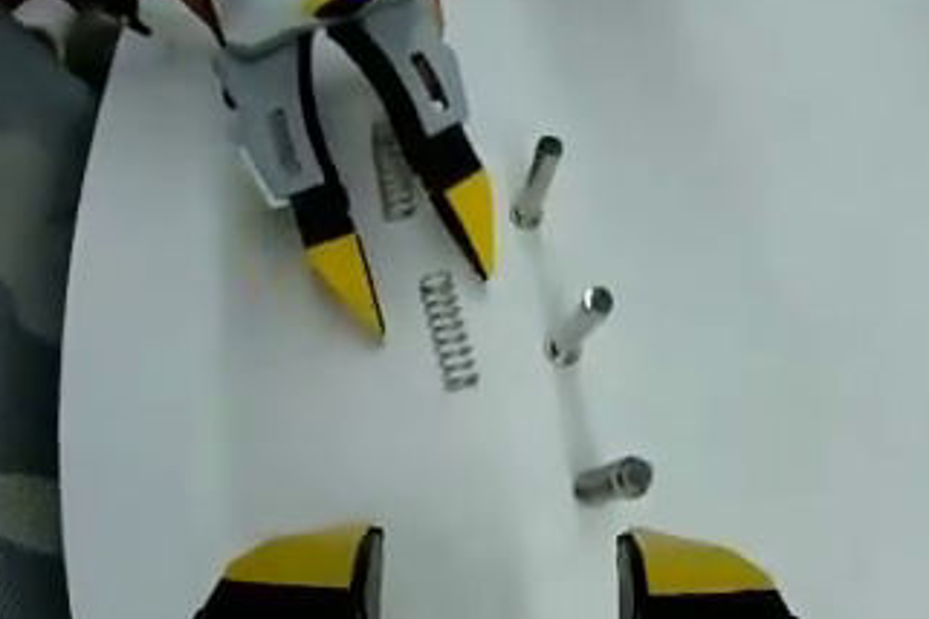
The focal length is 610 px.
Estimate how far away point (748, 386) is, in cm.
28.3
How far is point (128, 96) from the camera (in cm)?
31.0
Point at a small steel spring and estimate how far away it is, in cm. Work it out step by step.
Position in the image: (441, 299)
Edge pixels: (433, 273), (463, 387)
Apparent span = sqrt((463 - 433)^2 + (387 - 273)^2) = 118 px
Physical span: about 5.6 cm
Distance from the camera = focal length * physical span / apparent span = 610 * 5.6 / 118 = 28.9 cm
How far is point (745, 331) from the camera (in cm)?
29.6
